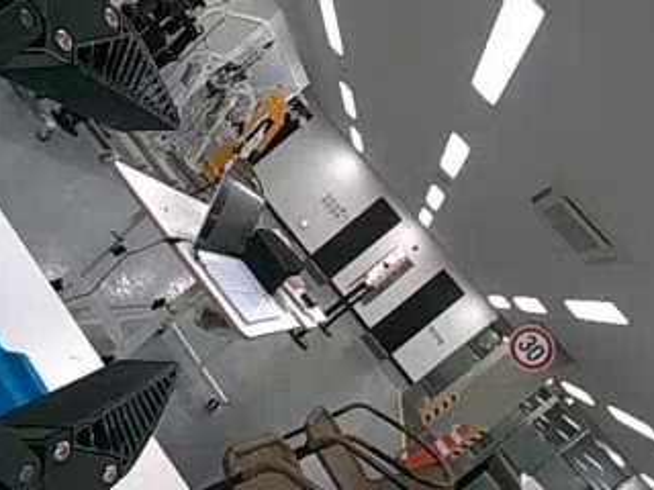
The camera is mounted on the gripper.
Q1. To centre the square vent seen at <573, 225> in the frame, would a right or left pan of the camera help?
A1. right

Q2. Suppose a toy car drives from the square vent seen at <573, 225> straight to the photo's right side. Does it have to cross the middle of the photo?
A2. no

